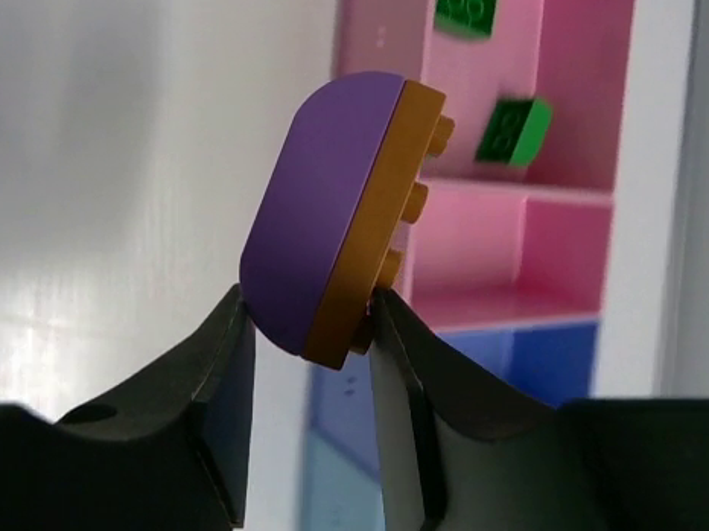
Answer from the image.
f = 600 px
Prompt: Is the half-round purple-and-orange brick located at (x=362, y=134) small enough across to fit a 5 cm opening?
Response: yes

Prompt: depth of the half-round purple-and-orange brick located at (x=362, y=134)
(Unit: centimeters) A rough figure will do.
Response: Its depth is about 12 cm.

